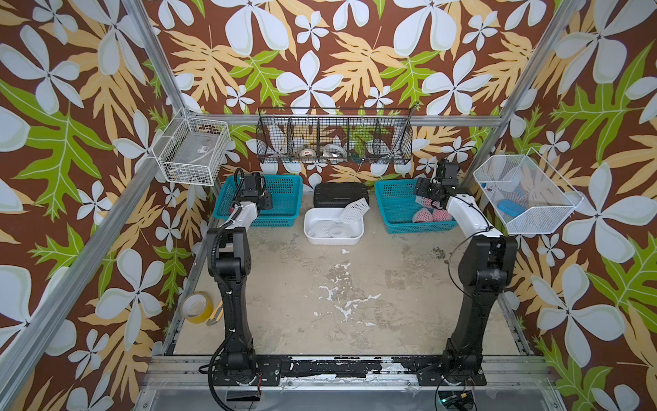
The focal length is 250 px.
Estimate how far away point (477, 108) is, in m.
0.936
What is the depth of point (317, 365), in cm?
77.2
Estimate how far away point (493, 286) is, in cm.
57.8
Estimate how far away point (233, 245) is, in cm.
61.9
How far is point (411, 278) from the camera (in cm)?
95.7
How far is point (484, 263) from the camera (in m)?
0.560
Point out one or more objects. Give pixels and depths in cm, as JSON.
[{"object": "removed white foam net", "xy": [323, 229], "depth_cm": 101.0}, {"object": "white wire basket", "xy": [528, 195], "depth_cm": 83.6}, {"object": "white item in wire basket", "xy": [331, 150], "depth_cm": 101.0}, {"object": "blue object in basket", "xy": [506, 206], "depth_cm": 80.7}, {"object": "black base rail", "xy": [298, 369], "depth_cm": 76.6}, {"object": "white wire basket", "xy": [188, 150], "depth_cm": 87.1}]
